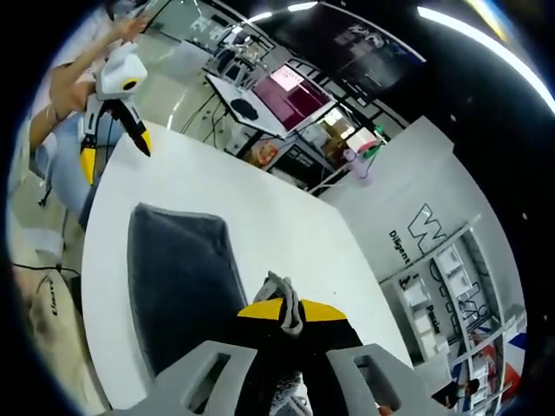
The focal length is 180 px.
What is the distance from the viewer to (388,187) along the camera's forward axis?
237.6cm

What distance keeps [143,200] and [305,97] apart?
64.7 centimetres

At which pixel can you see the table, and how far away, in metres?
(285, 226), 0.541 metres

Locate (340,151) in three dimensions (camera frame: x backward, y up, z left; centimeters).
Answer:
(-260.7, 99.8, -78.5)

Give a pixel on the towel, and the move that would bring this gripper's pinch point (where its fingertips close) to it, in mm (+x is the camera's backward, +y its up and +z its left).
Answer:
[183, 285], offset (-72, -35, 149)

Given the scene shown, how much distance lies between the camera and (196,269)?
23.1 centimetres

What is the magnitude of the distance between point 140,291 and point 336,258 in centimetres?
64.5

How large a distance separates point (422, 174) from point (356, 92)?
92.93 inches

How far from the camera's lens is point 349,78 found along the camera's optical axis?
1.534ft

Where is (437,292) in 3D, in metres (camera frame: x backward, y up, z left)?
(-1.762, -1.054, -2.062)

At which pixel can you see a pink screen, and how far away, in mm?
(295,91), 617 mm

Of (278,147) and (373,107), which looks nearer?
(278,147)

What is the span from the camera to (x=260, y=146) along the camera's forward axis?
2.207 metres

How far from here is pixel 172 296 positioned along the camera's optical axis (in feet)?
0.584

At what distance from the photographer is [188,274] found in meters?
0.217

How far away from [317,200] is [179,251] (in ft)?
2.643

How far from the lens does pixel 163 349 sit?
12.6 cm

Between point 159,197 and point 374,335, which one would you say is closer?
point 159,197

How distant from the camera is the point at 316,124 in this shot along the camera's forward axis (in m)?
2.107
